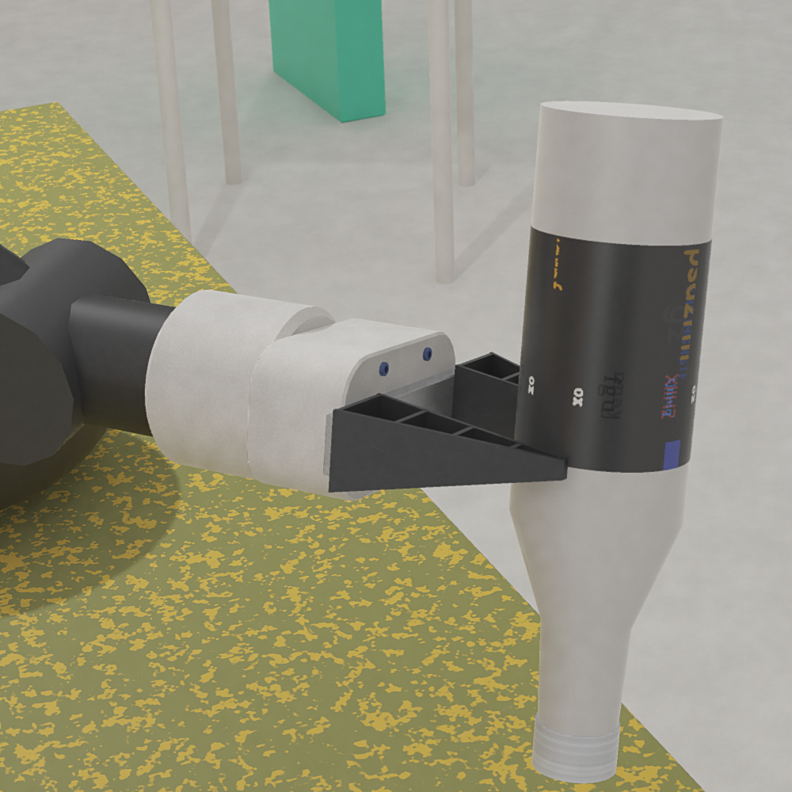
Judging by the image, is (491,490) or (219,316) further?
(491,490)

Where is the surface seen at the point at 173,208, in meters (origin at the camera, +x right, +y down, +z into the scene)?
(-0.317, -0.267, 2.775)

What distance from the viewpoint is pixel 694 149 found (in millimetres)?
618

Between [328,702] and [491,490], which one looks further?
[491,490]

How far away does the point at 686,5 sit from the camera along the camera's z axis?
13.015 ft

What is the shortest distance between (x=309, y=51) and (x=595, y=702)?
2.90 m

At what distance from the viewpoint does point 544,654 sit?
0.68 metres

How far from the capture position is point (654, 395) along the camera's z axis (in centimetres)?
63.2

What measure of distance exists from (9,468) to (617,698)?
36.4 cm

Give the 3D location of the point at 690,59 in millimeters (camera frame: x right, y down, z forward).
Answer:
(552, -631, 3654)

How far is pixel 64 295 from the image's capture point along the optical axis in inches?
29.32

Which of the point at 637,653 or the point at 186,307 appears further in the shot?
the point at 637,653

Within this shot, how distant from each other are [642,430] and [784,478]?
65.70 inches

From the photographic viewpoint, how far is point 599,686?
0.67m

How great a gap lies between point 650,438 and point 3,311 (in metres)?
0.25

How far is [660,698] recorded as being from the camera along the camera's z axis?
189.2 cm

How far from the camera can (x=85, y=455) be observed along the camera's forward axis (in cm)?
97.2

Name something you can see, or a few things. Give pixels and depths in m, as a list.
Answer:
- bottle (607, 395): 0.630 m
